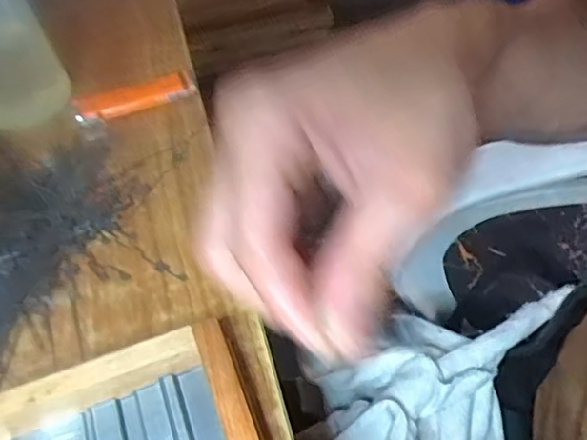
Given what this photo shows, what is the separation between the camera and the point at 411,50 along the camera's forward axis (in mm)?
216

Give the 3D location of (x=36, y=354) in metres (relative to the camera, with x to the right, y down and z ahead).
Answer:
(-0.125, 0.065, 0.288)

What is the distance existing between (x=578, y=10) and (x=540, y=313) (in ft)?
0.707

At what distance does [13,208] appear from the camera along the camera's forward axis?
343mm

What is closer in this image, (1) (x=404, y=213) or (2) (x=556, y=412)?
(1) (x=404, y=213)

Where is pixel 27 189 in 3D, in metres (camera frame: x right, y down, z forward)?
(-0.159, -0.018, 0.354)

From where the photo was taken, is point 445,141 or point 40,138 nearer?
point 445,141

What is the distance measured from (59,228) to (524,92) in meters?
0.257

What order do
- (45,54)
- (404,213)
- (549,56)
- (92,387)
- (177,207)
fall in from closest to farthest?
(404,213), (92,387), (549,56), (177,207), (45,54)

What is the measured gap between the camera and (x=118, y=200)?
1.159 ft

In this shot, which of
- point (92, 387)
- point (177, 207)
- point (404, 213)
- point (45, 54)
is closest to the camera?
point (404, 213)

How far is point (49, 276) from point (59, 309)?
0.83 inches

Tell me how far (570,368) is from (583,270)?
238 millimetres

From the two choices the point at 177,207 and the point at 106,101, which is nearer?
the point at 177,207

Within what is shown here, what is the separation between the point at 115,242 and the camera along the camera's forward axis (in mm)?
330

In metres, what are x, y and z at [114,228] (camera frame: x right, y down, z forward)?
(-0.101, 0.005, 0.337)

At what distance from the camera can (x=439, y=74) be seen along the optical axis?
20.5 cm

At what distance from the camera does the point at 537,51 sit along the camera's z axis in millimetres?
283

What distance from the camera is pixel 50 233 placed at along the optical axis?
0.332 m

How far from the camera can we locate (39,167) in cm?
37.0

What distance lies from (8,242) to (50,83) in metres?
0.160

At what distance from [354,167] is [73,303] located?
7.19 inches

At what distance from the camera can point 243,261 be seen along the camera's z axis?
197mm
